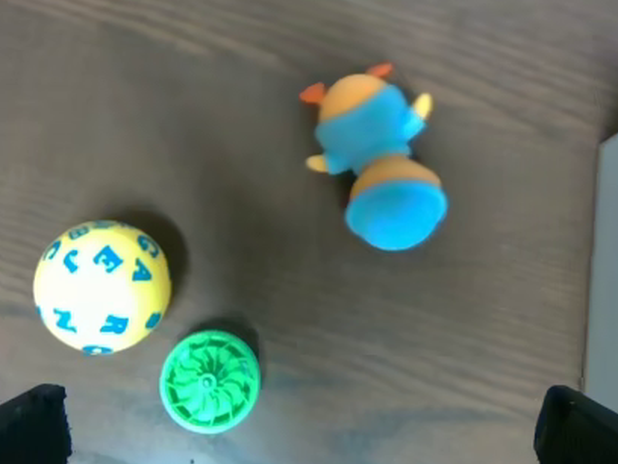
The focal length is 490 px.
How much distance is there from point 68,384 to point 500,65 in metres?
0.338

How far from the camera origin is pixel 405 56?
1.099 ft

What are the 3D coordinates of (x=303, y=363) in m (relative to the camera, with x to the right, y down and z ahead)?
(-0.003, 0.075, 0.281)

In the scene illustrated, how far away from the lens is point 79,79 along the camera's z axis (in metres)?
0.310

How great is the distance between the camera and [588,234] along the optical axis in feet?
1.040

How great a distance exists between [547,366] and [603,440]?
9.73 inches

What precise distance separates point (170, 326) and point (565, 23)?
1.112 ft

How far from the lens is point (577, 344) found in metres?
0.299

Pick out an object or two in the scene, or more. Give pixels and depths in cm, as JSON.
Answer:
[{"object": "green ridged disc", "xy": [211, 378], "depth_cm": 24.8}]

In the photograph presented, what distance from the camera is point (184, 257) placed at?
28.9 cm

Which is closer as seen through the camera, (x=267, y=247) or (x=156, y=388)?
(x=156, y=388)

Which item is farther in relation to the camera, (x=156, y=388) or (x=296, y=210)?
(x=296, y=210)

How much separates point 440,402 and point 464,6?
0.267 metres

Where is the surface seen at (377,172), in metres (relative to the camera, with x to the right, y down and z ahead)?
(0.037, -0.032, 0.266)

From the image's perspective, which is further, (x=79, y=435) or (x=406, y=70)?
(x=406, y=70)

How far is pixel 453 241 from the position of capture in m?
0.307

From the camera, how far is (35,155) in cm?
29.5

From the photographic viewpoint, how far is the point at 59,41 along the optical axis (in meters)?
0.315
